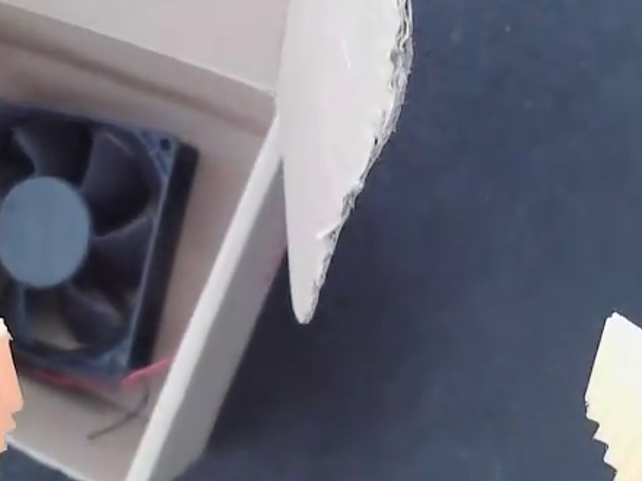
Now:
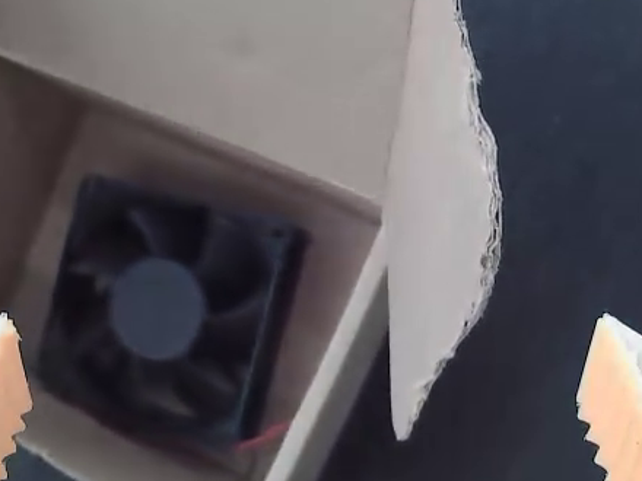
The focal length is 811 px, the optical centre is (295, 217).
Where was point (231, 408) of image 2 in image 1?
[120, 338]
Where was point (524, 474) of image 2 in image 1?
[439, 406]
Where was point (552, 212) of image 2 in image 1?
[459, 125]
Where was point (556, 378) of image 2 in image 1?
[469, 301]
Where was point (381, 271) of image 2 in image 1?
[275, 167]
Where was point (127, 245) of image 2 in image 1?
[12, 167]
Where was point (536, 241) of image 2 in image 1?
[442, 155]
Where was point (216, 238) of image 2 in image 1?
[102, 154]
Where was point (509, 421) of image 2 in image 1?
[420, 349]
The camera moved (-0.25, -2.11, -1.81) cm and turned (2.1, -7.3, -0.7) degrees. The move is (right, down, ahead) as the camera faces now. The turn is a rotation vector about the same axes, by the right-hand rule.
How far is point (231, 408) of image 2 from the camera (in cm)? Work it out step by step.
Match in image 1: (120, 338)
Lens distortion: too large to triangulate
Depth by eye ≈ 31.3 cm
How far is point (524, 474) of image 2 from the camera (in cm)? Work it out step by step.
Match in image 1: (439, 406)
Lens distortion: too large to triangulate
Depth by eye ≈ 30.1 cm
